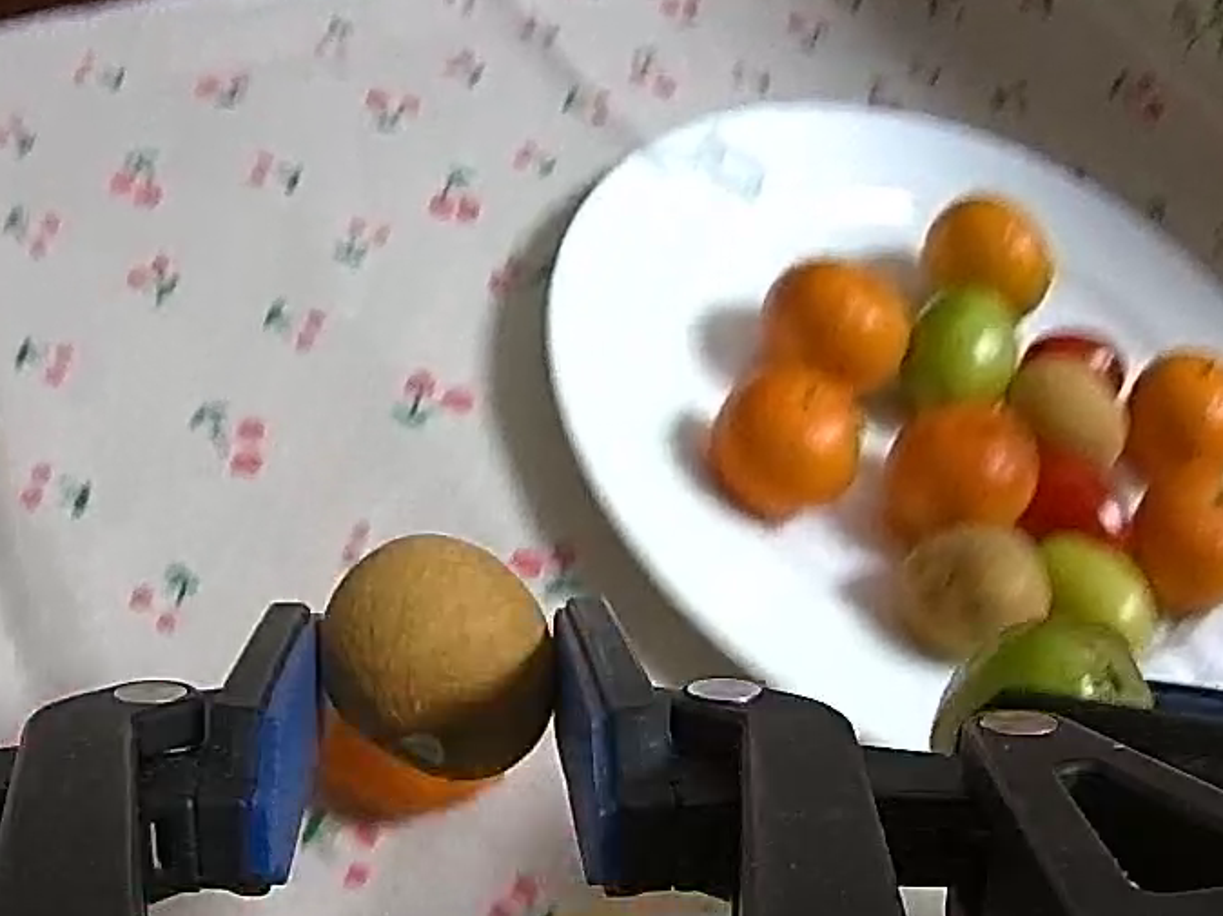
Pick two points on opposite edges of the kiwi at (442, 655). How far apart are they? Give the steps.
Real span: about 2.4 cm
Opposite edges: (393, 754), (492, 556)
Span in pixels = sqrt((492 - 393)^2 + (754 - 556)^2) = 221 px
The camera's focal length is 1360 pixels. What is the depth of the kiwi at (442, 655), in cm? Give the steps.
Distance = focal length * real span / span in pixels = 1360 * 2.4 / 221 = 14.8 cm
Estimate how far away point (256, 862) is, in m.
0.105
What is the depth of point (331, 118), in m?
0.344
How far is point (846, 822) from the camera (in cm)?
8.3
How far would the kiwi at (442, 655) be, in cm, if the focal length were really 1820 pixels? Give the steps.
Distance = focal length * real span / span in pixels = 1820 * 2.4 / 221 = 19.8 cm
